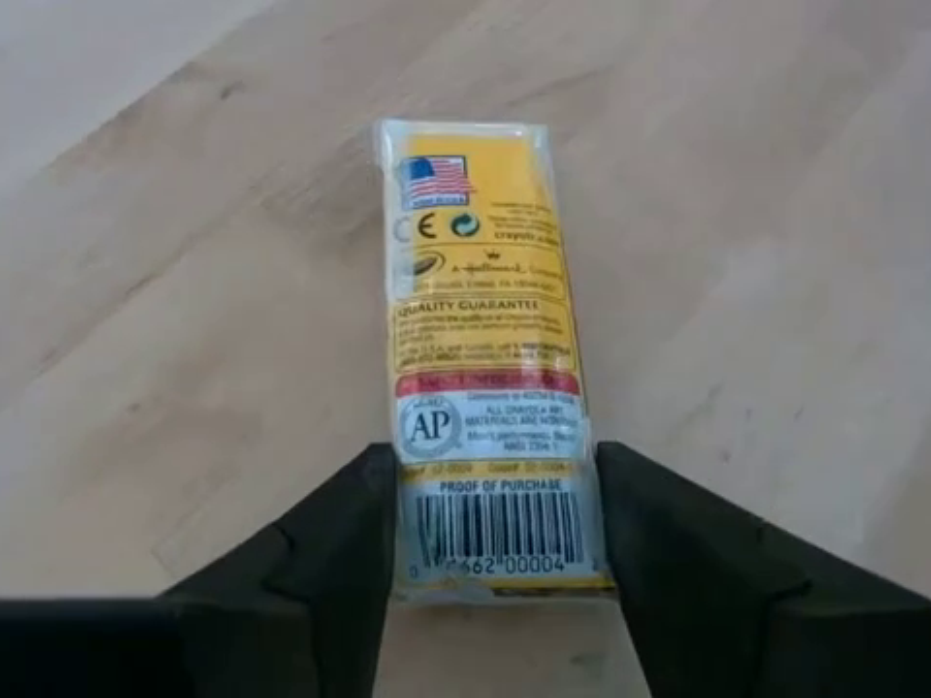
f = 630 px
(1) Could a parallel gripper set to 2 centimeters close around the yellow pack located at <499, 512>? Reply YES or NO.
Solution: NO
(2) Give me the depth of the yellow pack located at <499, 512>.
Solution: approximately 0.090 meters
